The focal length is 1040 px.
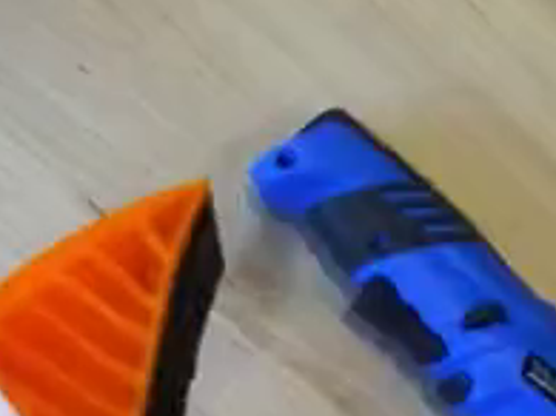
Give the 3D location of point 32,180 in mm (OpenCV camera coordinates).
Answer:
(-77, -9, 354)

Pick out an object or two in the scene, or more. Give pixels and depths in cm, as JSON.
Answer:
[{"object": "bright blue screwdriver", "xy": [486, 360], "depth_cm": 33.5}]

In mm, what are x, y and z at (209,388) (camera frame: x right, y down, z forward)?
(-21, 59, 348)

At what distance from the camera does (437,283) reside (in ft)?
1.120

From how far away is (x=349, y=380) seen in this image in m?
0.363

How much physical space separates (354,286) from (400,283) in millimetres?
17

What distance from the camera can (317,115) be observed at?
391 millimetres

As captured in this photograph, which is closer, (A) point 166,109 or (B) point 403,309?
(B) point 403,309

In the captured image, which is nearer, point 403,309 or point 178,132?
point 403,309

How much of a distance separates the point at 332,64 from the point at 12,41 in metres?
0.113

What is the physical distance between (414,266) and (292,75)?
0.094m

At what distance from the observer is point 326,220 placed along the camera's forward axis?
35.1 cm

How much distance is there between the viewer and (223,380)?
0.351 m

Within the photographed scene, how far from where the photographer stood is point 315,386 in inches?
14.10

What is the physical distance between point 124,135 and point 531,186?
6.25 inches

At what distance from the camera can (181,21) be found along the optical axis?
38.8 centimetres

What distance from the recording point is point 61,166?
14.12 inches
